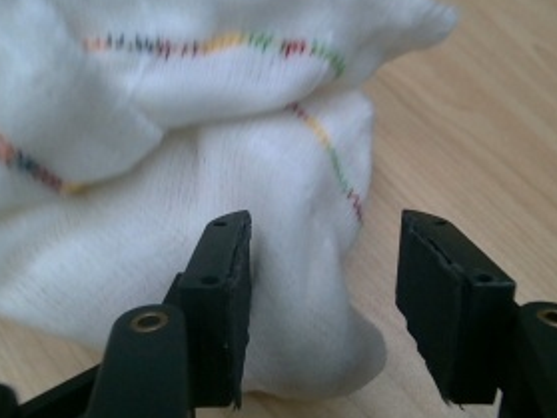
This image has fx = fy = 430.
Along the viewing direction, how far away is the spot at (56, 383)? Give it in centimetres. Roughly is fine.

Its depth is about 12 cm.

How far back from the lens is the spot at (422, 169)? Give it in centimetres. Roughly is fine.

Estimated at 17 cm.

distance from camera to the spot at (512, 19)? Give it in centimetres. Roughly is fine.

21 cm.

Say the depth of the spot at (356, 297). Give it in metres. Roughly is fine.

The camera is 0.14 m from the spot at (356, 297).

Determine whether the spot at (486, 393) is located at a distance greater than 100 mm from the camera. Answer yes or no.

no

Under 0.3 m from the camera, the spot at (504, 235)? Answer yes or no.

yes

